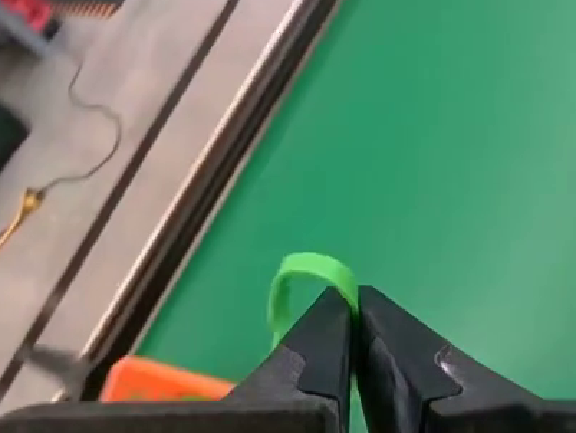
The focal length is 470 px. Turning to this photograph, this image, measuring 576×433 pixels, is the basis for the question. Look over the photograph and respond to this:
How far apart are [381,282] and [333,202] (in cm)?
7.0

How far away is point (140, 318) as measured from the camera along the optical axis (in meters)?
0.354

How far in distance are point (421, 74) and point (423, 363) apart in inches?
11.93

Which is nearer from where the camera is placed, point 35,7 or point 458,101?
point 458,101

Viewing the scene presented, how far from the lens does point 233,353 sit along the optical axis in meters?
0.310

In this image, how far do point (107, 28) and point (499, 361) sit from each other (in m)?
2.619

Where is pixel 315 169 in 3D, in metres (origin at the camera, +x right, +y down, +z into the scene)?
(0.020, -0.035, 0.342)

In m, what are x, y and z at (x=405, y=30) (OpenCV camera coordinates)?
(0.091, -0.142, 0.356)

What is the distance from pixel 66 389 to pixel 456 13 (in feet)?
1.280

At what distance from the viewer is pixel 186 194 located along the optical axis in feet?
1.243

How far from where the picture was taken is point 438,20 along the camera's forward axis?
345 millimetres

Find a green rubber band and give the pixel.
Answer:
(306, 284)

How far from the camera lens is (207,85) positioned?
1.820 metres

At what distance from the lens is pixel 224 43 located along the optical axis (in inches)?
73.76

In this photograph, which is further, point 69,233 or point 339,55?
point 69,233

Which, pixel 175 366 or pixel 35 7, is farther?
pixel 35 7

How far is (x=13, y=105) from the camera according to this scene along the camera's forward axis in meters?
2.568

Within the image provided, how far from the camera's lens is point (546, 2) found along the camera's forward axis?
1.008ft
